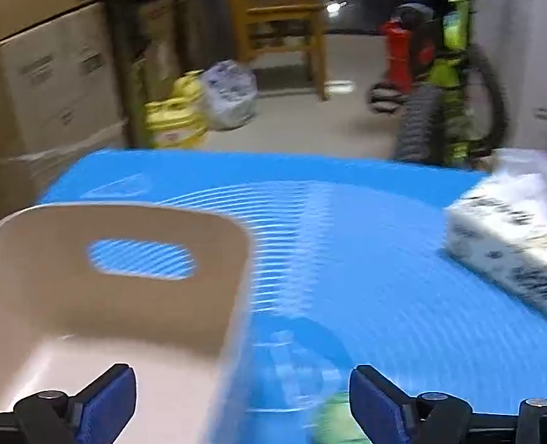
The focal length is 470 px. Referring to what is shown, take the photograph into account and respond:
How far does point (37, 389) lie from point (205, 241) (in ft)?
0.597

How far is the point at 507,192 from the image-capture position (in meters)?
0.421

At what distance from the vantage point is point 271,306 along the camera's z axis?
398 mm

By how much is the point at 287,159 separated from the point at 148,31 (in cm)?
108.6

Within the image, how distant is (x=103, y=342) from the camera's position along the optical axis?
0.362m

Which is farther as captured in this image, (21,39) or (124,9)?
(124,9)

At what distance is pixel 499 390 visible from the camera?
31.0 cm

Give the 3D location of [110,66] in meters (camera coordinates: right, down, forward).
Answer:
(-0.427, -0.425, 1.173)

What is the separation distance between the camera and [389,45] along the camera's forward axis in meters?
2.079

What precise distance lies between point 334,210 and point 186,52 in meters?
1.545

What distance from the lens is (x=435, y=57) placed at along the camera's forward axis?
3.078ft

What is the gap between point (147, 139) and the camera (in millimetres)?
1443

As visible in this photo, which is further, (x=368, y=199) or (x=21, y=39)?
(x=21, y=39)

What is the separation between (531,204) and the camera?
1.310 ft

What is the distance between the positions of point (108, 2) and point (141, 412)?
1.120m

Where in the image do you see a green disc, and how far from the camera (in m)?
(341, 432), 0.275 m

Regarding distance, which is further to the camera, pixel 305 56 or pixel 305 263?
pixel 305 56

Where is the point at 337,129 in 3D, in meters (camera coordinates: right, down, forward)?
(0.247, -0.360, 1.811)

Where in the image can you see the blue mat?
(411, 289)
